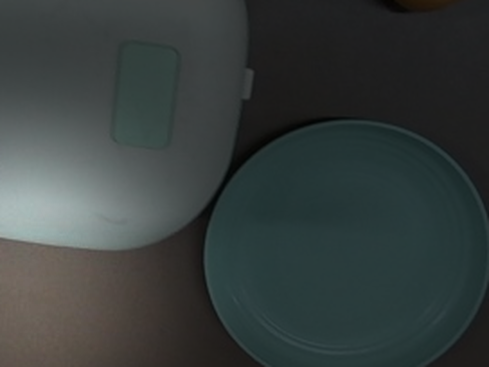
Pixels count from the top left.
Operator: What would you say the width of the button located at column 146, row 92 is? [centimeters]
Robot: 2.5 cm.
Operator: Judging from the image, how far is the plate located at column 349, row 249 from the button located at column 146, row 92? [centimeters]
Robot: 24.8 cm.
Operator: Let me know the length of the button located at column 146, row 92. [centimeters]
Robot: 4.4 cm.
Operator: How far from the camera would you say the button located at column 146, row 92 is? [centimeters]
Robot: 29.7 cm.
